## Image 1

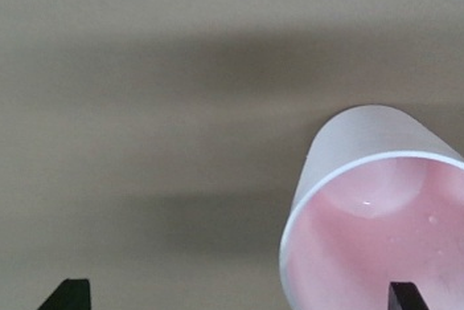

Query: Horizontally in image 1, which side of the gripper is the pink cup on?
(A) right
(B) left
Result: (A)
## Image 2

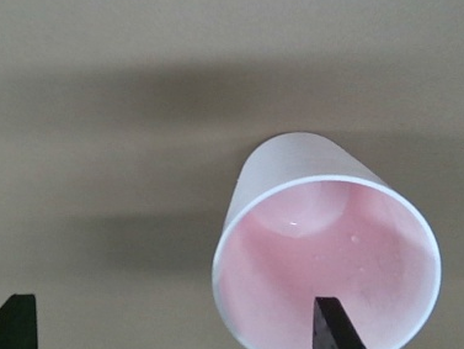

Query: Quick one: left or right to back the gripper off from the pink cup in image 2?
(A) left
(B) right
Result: (A)
